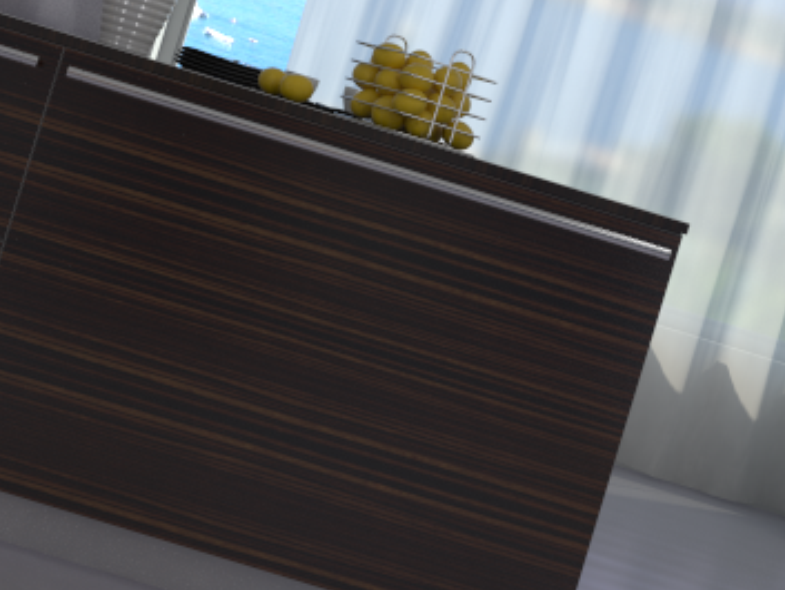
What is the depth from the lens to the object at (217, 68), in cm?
401.5
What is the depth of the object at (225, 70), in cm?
401.4
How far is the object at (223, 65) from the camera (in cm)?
401.5
